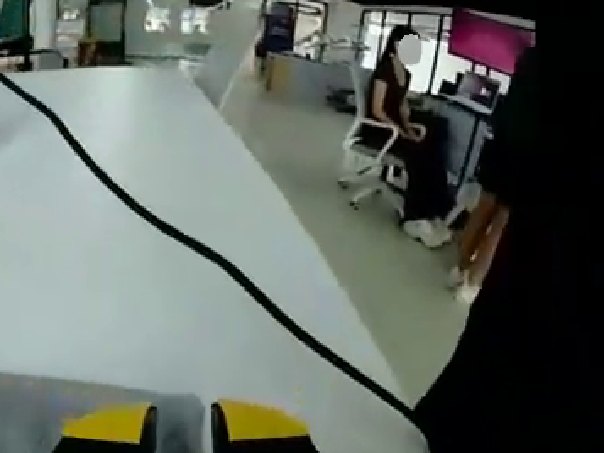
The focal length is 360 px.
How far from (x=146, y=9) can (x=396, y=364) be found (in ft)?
19.942

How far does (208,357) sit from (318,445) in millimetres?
70

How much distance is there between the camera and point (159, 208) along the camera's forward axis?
11.04 inches

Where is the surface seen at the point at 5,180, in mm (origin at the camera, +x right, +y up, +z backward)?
(-286, 51, -262)

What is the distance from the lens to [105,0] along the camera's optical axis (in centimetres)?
448.9

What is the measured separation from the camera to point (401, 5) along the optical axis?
516.9 cm

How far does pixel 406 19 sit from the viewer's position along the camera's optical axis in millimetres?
5157

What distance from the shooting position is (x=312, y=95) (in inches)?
195.60

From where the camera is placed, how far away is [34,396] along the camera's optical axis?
11.0cm

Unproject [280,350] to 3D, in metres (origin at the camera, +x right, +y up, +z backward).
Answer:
(-0.010, -0.065, -0.182)

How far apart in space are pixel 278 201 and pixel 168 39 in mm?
5983

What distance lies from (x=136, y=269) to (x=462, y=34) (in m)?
2.698

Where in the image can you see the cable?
[178,235]

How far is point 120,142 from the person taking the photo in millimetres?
406

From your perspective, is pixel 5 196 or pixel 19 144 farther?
pixel 19 144

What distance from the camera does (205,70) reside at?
94.8 cm

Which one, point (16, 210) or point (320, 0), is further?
point (320, 0)

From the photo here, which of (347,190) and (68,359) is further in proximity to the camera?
(347,190)
